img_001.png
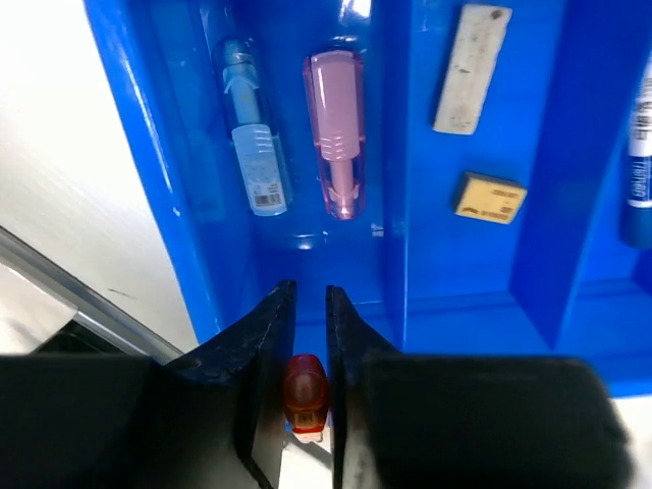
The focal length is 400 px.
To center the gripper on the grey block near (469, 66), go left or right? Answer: right
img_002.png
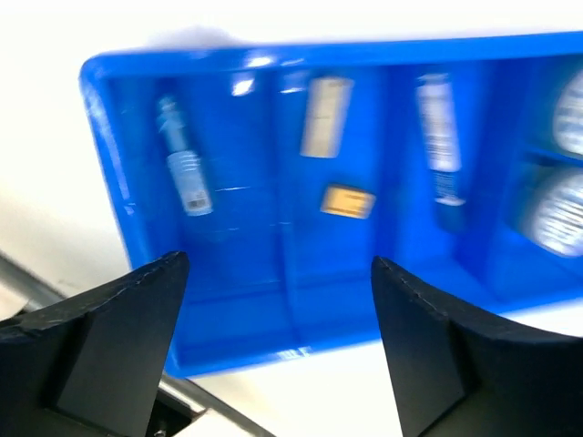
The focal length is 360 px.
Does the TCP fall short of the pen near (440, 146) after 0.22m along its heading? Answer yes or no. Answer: no
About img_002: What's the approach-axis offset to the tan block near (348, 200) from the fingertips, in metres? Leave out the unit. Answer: 0.11
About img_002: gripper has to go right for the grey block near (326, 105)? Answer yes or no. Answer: yes
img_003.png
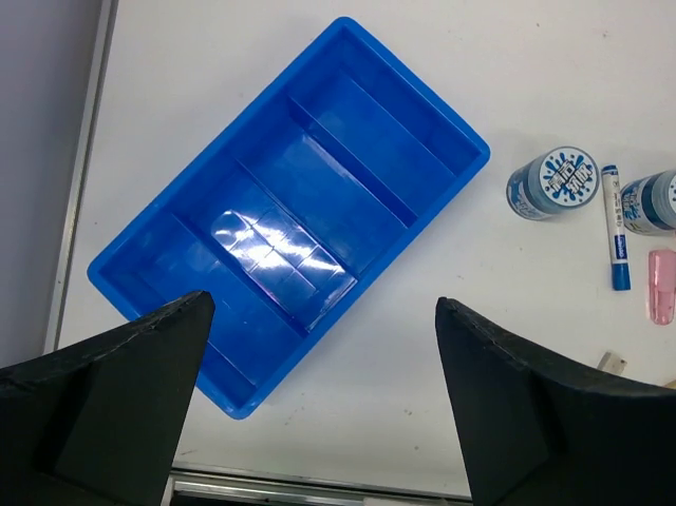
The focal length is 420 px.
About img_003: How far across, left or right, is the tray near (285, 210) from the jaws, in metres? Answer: left by 0.05
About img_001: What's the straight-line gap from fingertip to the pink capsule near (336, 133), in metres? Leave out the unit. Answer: 0.08
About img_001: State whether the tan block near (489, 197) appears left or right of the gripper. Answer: right
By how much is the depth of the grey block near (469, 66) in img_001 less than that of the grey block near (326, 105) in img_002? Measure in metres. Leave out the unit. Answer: 0.07
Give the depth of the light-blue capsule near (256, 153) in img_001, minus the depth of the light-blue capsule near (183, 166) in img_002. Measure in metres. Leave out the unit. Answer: -0.05
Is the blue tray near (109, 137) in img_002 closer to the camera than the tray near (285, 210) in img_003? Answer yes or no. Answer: yes
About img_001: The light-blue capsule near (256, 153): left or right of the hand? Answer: left
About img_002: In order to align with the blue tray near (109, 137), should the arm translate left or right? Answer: left
